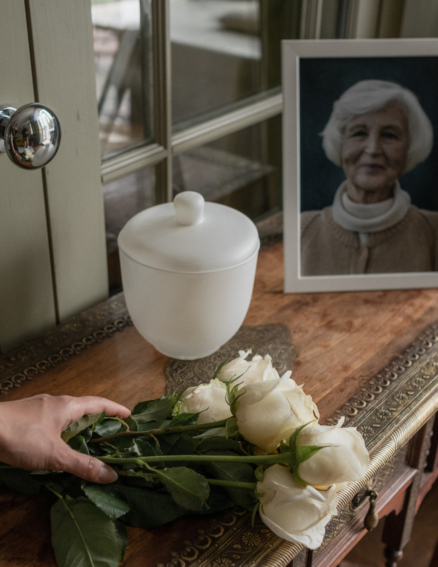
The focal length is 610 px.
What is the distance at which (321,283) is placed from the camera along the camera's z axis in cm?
95

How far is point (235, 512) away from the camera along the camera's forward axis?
582 millimetres

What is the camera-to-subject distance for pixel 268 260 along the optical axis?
104cm

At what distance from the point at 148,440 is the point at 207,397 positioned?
76mm

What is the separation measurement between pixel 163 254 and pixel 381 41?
486 millimetres

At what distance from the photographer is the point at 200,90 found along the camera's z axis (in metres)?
1.04

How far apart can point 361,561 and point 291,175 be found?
1.03 meters

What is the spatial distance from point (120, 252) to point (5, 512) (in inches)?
12.4

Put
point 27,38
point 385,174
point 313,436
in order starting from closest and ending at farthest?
point 313,436
point 27,38
point 385,174

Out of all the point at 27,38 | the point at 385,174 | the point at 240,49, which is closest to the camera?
the point at 27,38

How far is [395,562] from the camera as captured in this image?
110cm

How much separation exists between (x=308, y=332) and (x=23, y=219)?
16.2 inches

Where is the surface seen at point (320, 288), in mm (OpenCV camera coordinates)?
(159, 8, 951)

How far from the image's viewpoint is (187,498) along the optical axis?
0.53m

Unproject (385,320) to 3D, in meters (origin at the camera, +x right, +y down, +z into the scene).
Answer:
(0.24, 0.06, 0.89)

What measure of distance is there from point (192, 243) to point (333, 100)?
0.36 meters

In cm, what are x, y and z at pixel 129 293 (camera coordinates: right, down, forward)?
(-11, 1, 75)

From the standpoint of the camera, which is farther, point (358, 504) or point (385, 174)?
point (385, 174)

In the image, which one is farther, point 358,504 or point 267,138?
point 267,138

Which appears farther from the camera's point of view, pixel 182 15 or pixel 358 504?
pixel 182 15

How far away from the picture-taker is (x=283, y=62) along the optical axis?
2.91 ft

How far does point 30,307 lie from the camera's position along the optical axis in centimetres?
81

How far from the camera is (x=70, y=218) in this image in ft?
2.68
